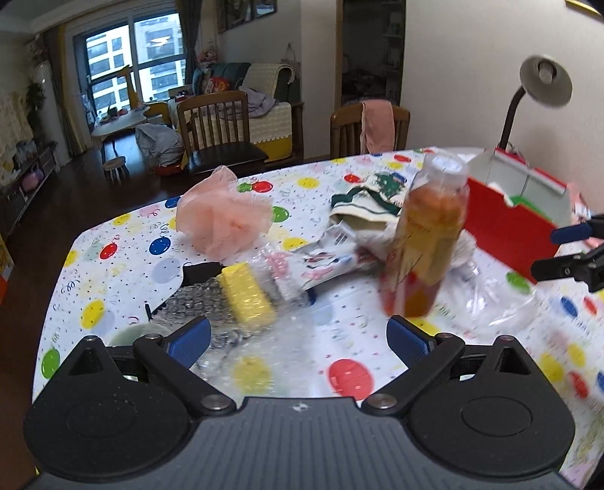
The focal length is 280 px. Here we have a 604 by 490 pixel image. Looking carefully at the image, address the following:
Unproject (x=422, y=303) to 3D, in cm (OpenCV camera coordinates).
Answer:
(13.7, 5.9, 29.1)

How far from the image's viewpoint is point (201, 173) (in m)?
1.38

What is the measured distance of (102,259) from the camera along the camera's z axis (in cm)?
39.8

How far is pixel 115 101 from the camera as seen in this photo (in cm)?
341.1

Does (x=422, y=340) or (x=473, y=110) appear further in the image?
(x=473, y=110)

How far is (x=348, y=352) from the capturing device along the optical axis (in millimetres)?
283

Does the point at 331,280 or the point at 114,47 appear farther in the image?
the point at 114,47

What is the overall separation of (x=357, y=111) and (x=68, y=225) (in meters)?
2.39

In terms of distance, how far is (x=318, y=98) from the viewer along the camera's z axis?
6.529 feet

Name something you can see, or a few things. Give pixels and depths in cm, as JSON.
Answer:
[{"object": "polka-dot table", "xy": [339, 377], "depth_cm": 26.2}]

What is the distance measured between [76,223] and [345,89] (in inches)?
131.90

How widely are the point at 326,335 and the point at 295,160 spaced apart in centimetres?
200.0

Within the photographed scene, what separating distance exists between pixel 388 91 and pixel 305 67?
5.572ft

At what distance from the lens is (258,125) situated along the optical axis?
5.801ft

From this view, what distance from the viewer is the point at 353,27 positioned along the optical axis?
9.771 ft

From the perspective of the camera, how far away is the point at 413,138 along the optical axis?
1.18 m

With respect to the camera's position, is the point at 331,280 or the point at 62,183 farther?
the point at 62,183

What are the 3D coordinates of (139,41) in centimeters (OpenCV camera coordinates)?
(-252.5, -331.1, 297.3)
